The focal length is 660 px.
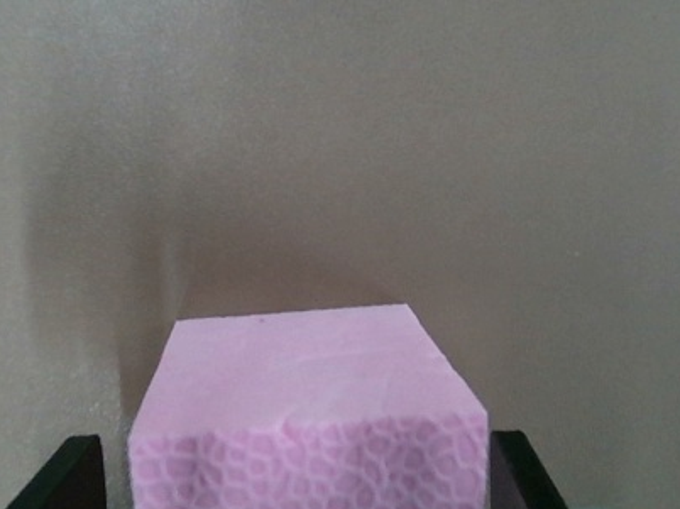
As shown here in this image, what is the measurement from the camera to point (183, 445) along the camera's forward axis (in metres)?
0.108

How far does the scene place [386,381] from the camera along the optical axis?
0.413 feet

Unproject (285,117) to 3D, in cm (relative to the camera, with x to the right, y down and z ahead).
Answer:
(-1.4, -3.4, 16.0)

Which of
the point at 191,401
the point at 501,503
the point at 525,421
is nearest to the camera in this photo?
the point at 191,401

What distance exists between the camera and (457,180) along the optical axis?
0.551ft

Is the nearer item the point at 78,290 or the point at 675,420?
the point at 78,290

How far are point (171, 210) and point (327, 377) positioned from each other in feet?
0.204

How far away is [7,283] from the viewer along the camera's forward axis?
16.1cm

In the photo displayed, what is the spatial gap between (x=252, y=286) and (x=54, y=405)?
0.192ft

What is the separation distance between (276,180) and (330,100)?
0.078 feet

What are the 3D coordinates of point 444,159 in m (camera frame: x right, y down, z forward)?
(0.027, -0.024, 0.166)

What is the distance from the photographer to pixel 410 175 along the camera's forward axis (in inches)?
6.55

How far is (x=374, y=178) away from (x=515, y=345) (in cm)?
6.1

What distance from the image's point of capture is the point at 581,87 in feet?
0.544

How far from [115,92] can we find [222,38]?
0.029 metres

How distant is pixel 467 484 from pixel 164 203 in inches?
3.75

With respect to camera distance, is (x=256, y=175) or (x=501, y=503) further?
(x=256, y=175)

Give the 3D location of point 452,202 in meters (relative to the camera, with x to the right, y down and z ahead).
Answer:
(0.029, -0.014, 0.169)

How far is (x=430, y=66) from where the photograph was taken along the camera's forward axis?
6.32 inches

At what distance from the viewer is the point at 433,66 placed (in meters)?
0.161

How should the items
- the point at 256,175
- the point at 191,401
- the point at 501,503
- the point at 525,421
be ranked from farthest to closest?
1. the point at 525,421
2. the point at 256,175
3. the point at 501,503
4. the point at 191,401

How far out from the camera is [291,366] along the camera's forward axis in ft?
0.443

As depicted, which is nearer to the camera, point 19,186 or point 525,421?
point 19,186
